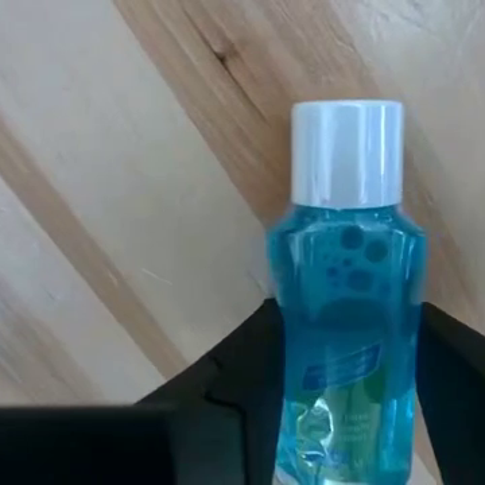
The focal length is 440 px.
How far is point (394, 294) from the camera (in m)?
0.09
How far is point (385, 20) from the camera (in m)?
0.09
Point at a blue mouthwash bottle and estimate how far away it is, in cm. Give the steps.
Location: (345, 297)
Edges: (275, 292), (422, 292)
Apparent size = 422 - 275 = 147 px
Actual size ~ 3.1 cm
Distance from the camera = focal length * actual size / apparent size = 440 * 3.1 / 147 = 9.3 cm
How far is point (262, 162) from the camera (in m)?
0.10
